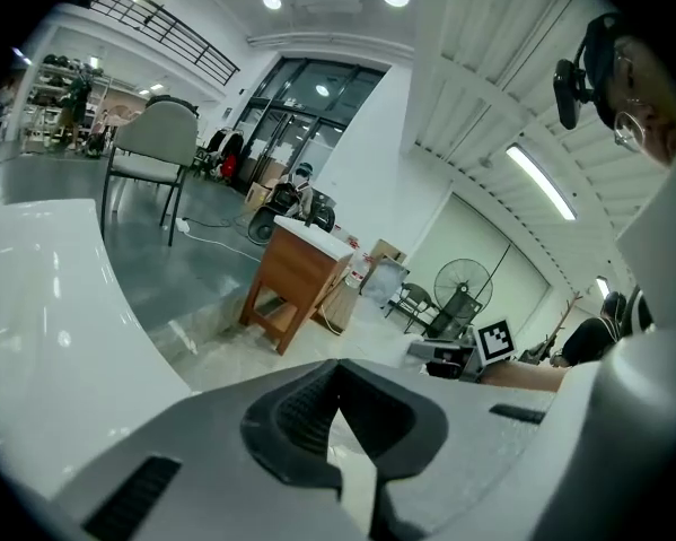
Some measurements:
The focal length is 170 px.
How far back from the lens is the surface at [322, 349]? Approximately 1.3m
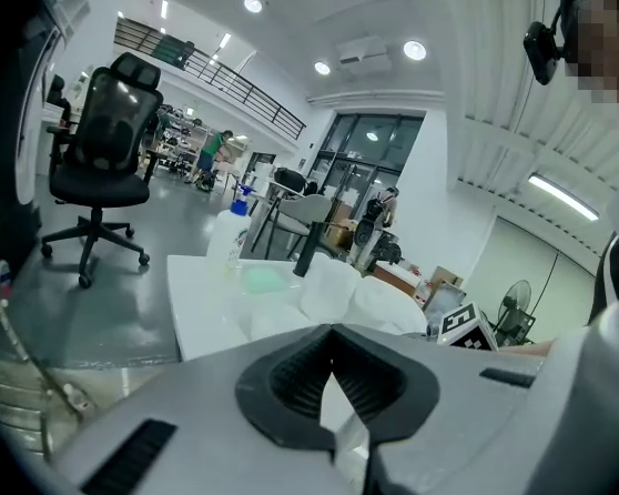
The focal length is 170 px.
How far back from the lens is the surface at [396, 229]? Approximately 3.7m
